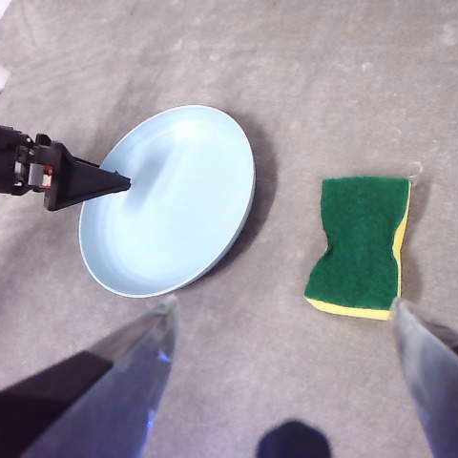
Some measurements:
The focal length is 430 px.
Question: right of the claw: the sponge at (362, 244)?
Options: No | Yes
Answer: Yes

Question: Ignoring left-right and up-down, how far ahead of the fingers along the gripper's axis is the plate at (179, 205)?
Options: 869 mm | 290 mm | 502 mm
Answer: 290 mm

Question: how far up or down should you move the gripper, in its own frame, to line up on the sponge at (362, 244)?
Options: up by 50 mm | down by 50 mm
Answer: down by 50 mm

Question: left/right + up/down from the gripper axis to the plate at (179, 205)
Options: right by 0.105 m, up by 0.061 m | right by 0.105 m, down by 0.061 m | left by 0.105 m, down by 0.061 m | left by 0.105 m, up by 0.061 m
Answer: left by 0.105 m, down by 0.061 m

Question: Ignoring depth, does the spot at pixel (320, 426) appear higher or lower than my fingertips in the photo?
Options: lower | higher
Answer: lower

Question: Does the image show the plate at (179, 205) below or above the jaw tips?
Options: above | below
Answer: above

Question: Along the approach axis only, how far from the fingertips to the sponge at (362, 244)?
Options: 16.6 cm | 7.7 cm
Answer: 16.6 cm

